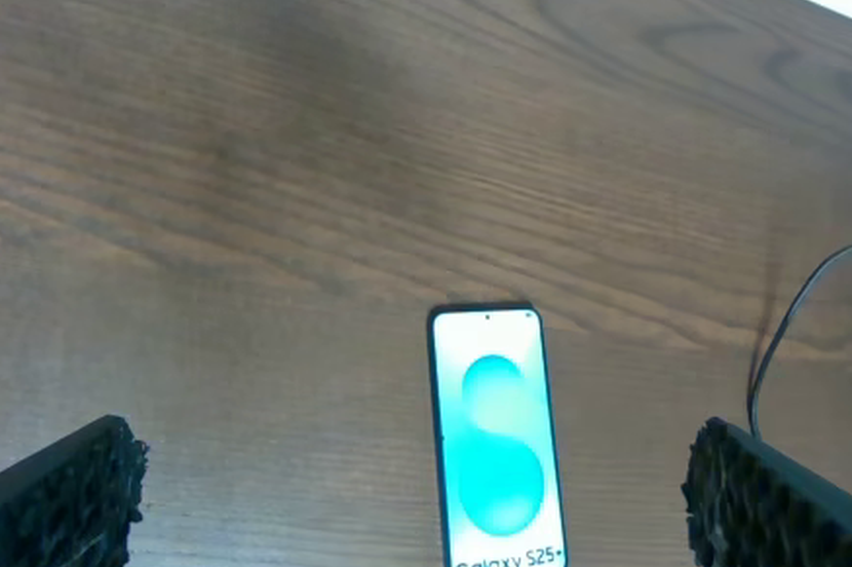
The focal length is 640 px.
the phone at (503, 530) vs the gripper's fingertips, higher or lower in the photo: Lower.
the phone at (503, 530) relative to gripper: Right by 4.8 centimetres, then down by 24.0 centimetres, then forward by 17.7 centimetres.
